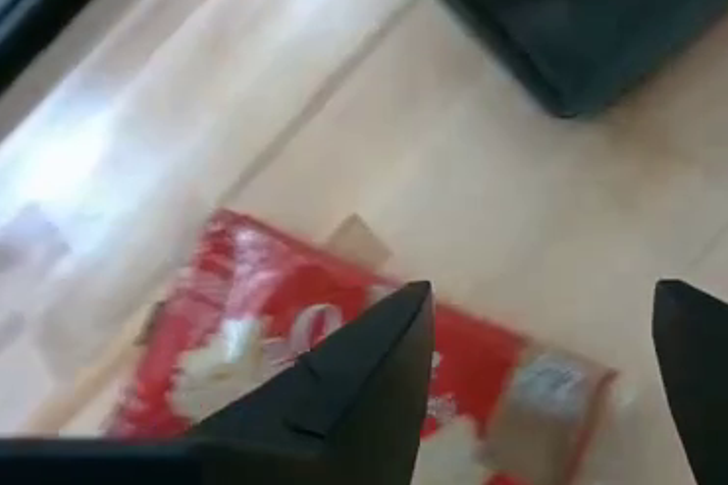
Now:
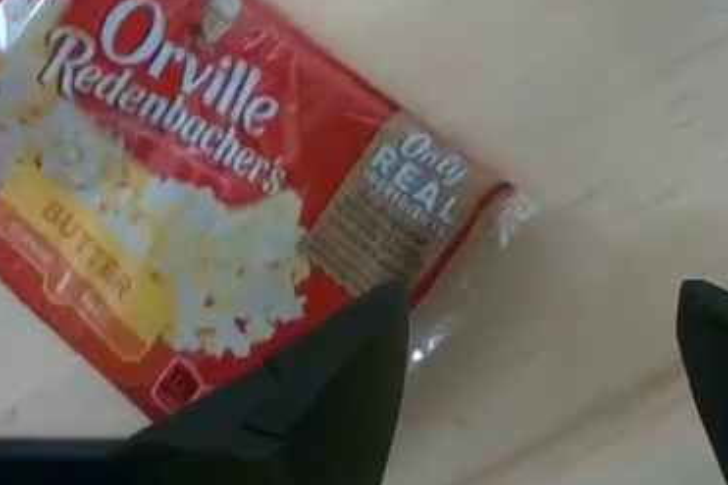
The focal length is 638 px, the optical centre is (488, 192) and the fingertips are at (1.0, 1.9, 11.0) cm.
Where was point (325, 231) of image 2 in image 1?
[495, 440]
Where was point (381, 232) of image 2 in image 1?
[536, 430]
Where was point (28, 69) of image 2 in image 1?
[249, 374]
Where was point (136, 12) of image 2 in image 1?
[316, 316]
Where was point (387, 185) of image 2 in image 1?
[531, 394]
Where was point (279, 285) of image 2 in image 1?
out of view
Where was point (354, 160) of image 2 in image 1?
[502, 382]
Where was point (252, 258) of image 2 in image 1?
[440, 474]
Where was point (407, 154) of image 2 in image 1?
[538, 369]
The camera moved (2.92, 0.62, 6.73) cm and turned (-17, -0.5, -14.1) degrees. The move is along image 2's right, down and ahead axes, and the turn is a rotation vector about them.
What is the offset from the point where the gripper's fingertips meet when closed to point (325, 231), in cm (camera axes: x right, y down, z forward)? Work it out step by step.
Same point in image 1: (495, 440)
Lens distortion: small
Without the rotation = (495, 440) rotated by (17, 0.5, 14.1) degrees = (466, 236)
Disparity in x = 466 − 325 = 141 px
Pixels from centre = 466 − 488 = -22 px
Depth = (focal length × move right − pixels from centre × move ahead) ÷ disparity = (638 × 2.92 − (-22) × 6.73) ÷ 141 = (1862.96 − (-148.06)) ÷ 141 = 2011.02 ÷ 141 = 14.3 cm
Right of the camera = (x − centre x) × depth ÷ focal length = (325 − 488) × 14.3 ÷ 638 = -3.7 cm
Down from the camera = (y − centre y) × depth ÷ focal length = (231 − 192) × 14.3 ÷ 638 = 0.9 cm
From the fingertips = (right, down, depth) − fingertips = (-3.7, 0.9, 14.3) − (1.0, 1.9, 11.0) = (-4.7, -1.0, 3.3) cm
Between the fingers? no
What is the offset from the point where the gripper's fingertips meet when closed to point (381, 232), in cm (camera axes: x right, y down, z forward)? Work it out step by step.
Same point in image 1: (536, 430)
Lens distortion: small
Without the rotation = (536, 430) rotated by (17, 0.5, 14.1) degrees = (505, 237)
Disparity in x = 505 − 381 = 124 px
Pixels from centre = 505 − 488 = 17 px
Depth = (focal length × move right − pixels from centre × move ahead) ÷ disparity = (638 × 2.92 − 17 × 6.73) ÷ 124 = (1862.96 − 114.41) ÷ 124 = 1748.55 ÷ 124 = 14.1 cm
Right of the camera = (x − centre x) × depth ÷ focal length = (381 − 488) × 14.1 ÷ 638 = -2.4 cm
Down from the camera = (y − centre y) × depth ÷ focal length = (232 − 192) × 14.1 ÷ 638 = 0.9 cm
From the fingertips = (right, down, depth) − fingertips = (-2.4, 0.9, 14.1) − (1.0, 1.9, 11.0) = (-3.4, -1.0, 3.1) cm
Between the fingers? no
